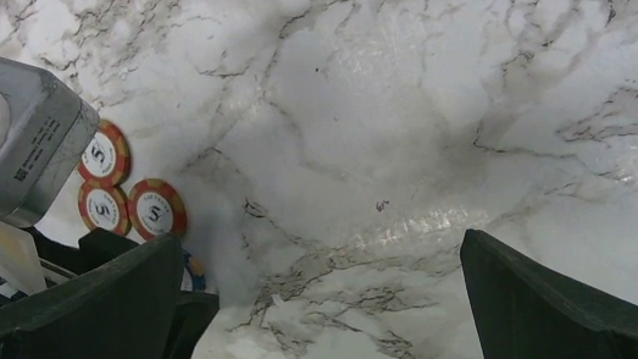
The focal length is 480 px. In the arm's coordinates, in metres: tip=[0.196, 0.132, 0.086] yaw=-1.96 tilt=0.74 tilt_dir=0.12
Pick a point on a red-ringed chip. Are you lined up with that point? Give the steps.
Red-ringed chip: at (157, 211)
Going straight down, the gripper lands at: (393, 187)
Error right in the picture ~ -0.136 m
Error up in the picture ~ -0.027 m
Picture right, in the arm's axes = (cos(yaw), sin(yaw)) = (cos(-1.96), sin(-1.96)) = (-0.379, -0.925)
Picture up, in the arm's axes = (-sin(yaw), cos(yaw)) = (0.925, -0.379)
Move = error right * picture right + error up * picture up = -0.136 * (-0.379, -0.925) + (-0.027) * (0.925, -0.379) = (0.027, 0.136) m
New position = tip + move = (0.196, 0.132) + (0.027, 0.136) = (0.223, 0.268) m
Distance to move = sqrt(0.027**2 + 0.136**2) = 0.139 m
Lined up (within 0.02 m)? 0.139 >= 0.02, so no
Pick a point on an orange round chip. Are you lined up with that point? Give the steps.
Orange round chip: at (103, 208)
Going straight down, the gripper lands at: (393, 187)
Error right in the picture ~ -0.178 m
Error up in the picture ~ -0.029 m
Picture right, in the arm's axes = (cos(yaw), sin(yaw)) = (cos(-1.96), sin(-1.96)) = (-0.379, -0.925)
Picture up, in the arm's axes = (-sin(yaw), cos(yaw)) = (0.925, -0.379)
Move = error right * picture right + error up * picture up = -0.178 * (-0.379, -0.925) + (-0.029) * (0.925, -0.379) = (0.041, 0.176) m
New position = tip + move = (0.196, 0.132) + (0.041, 0.176) = (0.237, 0.308) m
Distance to move = sqrt(0.041**2 + 0.176**2) = 0.181 m
Lined up (within 0.02 m)? 0.181 >= 0.02, so no
